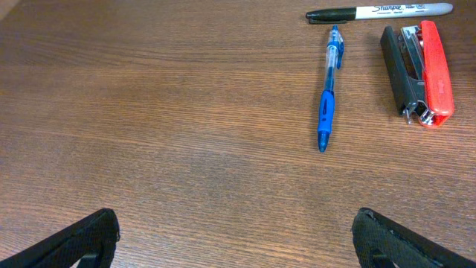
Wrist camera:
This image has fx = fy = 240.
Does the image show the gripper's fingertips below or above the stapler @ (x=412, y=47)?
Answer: below
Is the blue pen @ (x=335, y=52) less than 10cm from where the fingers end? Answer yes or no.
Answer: no
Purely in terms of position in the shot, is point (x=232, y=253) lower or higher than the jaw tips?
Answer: lower
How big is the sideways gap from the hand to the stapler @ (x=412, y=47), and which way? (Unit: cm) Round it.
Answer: right: 15cm
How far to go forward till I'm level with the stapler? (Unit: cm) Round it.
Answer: 15cm
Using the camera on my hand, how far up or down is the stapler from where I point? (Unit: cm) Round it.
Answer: up: 5cm
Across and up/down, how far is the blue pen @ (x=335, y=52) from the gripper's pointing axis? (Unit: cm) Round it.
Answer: right: 9cm; up: 4cm
